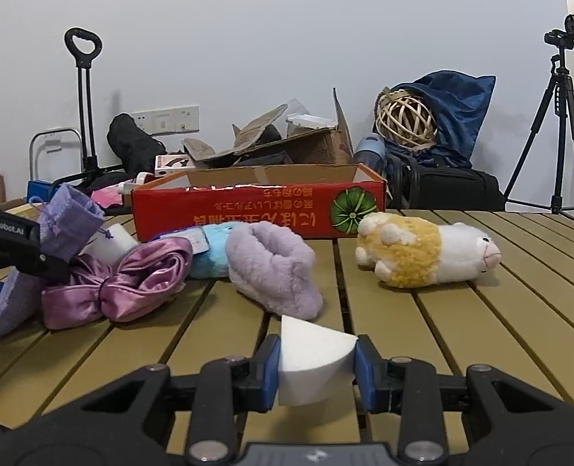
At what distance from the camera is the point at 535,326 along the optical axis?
0.220 metres

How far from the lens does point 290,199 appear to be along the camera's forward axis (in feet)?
1.453

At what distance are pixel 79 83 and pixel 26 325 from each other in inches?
37.08

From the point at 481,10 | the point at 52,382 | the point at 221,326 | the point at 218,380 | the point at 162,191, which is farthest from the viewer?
the point at 481,10

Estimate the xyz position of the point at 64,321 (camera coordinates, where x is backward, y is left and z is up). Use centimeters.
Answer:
(-24.3, 17.7, -6.5)

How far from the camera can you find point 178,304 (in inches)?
11.49

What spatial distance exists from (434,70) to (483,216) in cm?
75.5

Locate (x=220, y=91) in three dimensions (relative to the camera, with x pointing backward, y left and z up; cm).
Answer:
(-115.9, 22.8, 47.7)

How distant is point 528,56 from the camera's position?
1.026 meters

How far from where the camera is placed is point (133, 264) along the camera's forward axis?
0.260 m

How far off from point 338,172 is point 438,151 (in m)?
0.454

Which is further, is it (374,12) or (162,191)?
(374,12)

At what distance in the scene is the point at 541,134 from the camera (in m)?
1.085

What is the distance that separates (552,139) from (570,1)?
2.103ft

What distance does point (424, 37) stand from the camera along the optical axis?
41.60 inches

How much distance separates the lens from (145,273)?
0.872 feet

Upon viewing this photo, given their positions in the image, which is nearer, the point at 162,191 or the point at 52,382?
the point at 52,382
